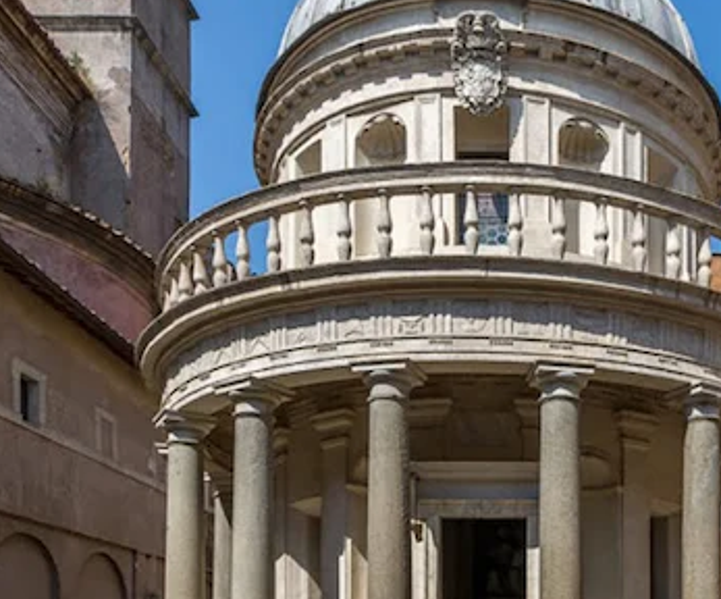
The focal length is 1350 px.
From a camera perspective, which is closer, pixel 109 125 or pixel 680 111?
pixel 680 111

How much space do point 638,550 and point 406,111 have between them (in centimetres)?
660

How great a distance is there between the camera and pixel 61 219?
29.5 m

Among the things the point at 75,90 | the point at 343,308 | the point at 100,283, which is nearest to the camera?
the point at 343,308

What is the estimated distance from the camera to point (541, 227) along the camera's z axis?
573 inches

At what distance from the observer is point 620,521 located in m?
16.4

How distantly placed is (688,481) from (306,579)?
17.0ft

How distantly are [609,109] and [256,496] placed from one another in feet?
24.5

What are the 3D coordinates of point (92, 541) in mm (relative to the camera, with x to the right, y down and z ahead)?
(-4907, 4452, 25884)

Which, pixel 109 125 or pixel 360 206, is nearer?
pixel 360 206

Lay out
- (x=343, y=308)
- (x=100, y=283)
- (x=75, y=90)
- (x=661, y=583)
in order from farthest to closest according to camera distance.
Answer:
(x=75, y=90) > (x=100, y=283) > (x=661, y=583) > (x=343, y=308)

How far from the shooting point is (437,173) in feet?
48.2

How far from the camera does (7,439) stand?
22.7 meters

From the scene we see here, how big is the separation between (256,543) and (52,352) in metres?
10.8

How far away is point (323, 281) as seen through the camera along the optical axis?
14481 millimetres

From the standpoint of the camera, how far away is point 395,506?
14.1m

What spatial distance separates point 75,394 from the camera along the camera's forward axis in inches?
1012

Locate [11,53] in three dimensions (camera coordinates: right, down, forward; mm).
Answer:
(-8392, -5972, 33484)

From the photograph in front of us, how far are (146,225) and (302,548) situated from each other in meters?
24.5

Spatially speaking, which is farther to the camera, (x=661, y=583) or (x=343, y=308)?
(x=661, y=583)

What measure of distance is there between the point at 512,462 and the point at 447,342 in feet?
8.55

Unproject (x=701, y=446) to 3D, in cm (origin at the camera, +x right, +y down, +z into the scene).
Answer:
(376, 162, 1477)

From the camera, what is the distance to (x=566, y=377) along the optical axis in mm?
14223
